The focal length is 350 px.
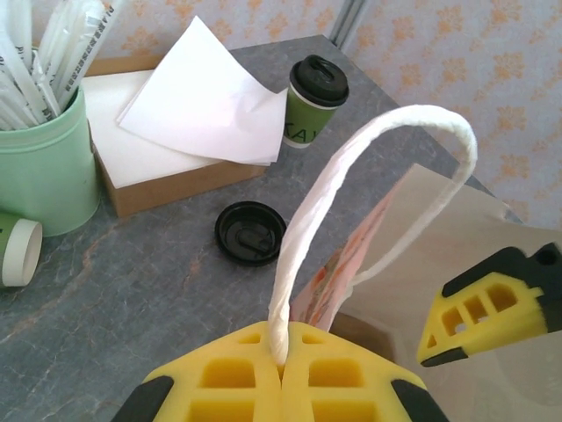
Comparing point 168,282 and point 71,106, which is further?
point 168,282

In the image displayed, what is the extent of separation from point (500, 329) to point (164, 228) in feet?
1.17

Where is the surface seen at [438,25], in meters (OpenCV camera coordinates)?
(0.317, -0.366, 0.671)

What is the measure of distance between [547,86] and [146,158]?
66.2cm

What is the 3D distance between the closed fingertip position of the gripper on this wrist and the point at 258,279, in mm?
326

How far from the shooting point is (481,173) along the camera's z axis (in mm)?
723

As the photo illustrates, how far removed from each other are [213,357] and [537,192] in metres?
0.79

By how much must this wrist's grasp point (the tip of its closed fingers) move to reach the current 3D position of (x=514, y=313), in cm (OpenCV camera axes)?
(9.3, 0.5, 4.2)

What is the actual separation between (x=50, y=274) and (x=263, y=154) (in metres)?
0.27

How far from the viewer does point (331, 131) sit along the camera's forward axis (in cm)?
61.3

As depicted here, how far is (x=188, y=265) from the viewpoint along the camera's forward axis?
39.8cm

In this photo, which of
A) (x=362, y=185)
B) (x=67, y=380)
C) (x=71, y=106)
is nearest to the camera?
(x=71, y=106)

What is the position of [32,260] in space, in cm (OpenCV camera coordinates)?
(-23.4, 4.7, 32.7)

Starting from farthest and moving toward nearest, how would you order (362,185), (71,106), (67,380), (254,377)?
1. (362,185)
2. (67,380)
3. (71,106)
4. (254,377)

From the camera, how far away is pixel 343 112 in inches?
25.81

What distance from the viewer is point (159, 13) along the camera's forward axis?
509 mm

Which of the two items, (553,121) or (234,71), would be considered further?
(553,121)

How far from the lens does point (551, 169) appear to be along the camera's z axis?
62.8cm

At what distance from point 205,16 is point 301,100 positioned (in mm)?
244

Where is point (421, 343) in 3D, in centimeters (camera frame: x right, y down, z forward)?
(7.1, 6.4, 16.8)

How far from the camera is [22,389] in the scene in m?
0.29

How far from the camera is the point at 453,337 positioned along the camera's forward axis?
15.5 centimetres

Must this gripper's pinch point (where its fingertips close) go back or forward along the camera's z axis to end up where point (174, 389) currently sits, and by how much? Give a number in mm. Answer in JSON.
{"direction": "back", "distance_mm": 33}

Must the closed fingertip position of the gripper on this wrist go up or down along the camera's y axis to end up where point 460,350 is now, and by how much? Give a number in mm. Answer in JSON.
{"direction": "down", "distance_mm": 27}

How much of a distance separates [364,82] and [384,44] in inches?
4.40

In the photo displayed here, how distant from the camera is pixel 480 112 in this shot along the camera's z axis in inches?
26.69

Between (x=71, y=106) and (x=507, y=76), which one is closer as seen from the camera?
(x=71, y=106)
